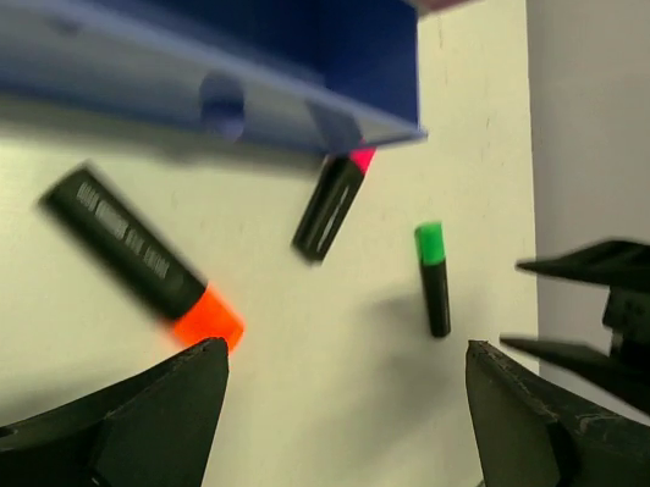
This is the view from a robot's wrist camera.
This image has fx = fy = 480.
Along the approach vector, what's the offset from the TCP to the orange marker located at 144,256? Give it in mm.
61mm
Which way to the orange marker located at 144,256 from the tool tip, left or right?
left
